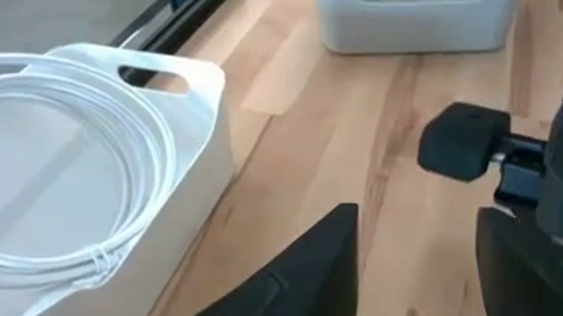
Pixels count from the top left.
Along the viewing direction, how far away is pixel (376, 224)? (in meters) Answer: 0.345 m from the camera.
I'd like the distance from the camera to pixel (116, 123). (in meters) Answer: Somewhere near 0.363 m.
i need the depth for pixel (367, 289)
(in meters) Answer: I'd estimate 0.313 m.
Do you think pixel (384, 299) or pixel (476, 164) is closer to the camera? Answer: Pixel (476, 164).
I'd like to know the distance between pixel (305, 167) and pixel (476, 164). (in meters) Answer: Around 0.161 m, point to point.
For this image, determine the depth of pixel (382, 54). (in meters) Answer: Approximately 0.477 m.
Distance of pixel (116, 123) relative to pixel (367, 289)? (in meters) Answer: About 0.197 m.
